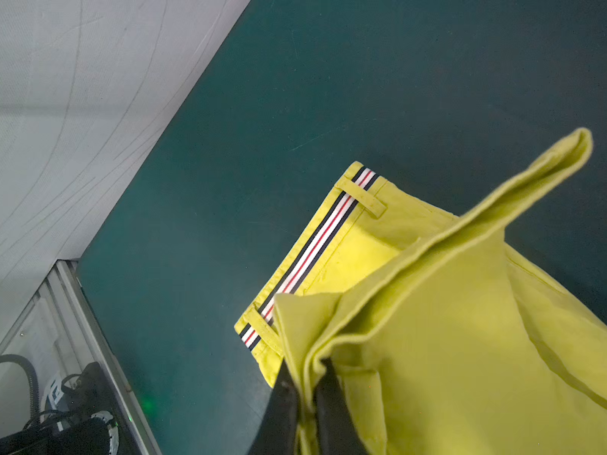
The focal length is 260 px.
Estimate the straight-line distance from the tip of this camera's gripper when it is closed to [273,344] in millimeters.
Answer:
182

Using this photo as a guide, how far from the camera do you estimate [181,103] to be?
451mm

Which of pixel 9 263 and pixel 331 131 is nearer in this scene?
pixel 331 131

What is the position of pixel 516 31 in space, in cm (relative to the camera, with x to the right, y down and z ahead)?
(23.5, -20.2, 28.4)

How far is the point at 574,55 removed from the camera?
0.856 feet

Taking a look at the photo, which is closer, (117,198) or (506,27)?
(506,27)

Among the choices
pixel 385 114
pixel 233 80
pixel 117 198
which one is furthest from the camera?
pixel 117 198

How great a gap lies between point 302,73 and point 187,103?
0.217 meters

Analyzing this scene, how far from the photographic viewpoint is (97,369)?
0.382 meters

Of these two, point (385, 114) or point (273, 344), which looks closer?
point (273, 344)

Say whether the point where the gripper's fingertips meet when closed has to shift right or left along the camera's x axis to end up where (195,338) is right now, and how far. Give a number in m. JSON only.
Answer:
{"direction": "left", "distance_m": 0.144}

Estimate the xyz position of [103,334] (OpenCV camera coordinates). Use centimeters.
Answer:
(-32.9, 16.4, 41.2)

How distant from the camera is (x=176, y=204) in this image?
1.325 ft

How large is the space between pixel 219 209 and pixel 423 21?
35.5 cm

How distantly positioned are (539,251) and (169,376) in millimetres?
448

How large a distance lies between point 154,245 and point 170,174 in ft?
0.366

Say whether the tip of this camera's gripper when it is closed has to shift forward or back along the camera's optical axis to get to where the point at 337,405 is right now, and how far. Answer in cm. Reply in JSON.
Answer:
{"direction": "back", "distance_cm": 2.4}

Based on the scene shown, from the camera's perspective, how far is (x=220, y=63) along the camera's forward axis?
0.437m

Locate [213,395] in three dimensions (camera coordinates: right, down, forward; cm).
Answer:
(-11.3, 19.5, 31.8)

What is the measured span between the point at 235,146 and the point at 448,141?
283mm

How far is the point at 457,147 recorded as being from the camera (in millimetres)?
281

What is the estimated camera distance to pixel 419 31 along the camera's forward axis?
323 mm

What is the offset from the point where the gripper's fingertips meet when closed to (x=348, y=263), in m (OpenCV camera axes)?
(0.047, -0.015, 0.170)

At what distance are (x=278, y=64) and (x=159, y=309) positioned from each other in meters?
0.390

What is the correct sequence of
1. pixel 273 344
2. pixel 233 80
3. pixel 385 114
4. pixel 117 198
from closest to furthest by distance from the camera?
pixel 273 344
pixel 385 114
pixel 233 80
pixel 117 198

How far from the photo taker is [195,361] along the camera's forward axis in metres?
0.335

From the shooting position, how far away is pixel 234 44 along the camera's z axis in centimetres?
43.4
